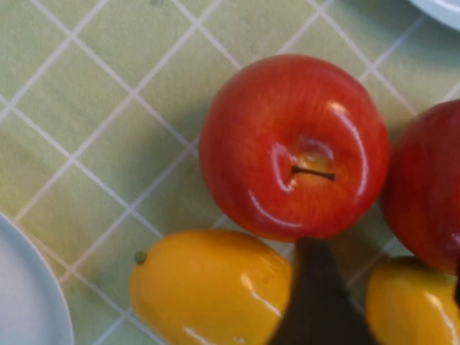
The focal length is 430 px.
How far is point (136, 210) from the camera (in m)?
0.237
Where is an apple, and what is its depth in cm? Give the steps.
Position in the image: (295, 145)
Opposite edges: (208, 112), (381, 186)
Size in pixels = √((381 - 208)² + (186 - 112)²) = 188 px
Real size ≈ 7.6 cm
Distance = focal length × real size / size in pixels = 430 × 7.6 / 188 = 17.4 cm
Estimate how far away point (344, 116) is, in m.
0.162
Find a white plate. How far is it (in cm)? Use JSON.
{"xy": [34, 310], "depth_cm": 24.3}
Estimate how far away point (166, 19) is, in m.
0.219
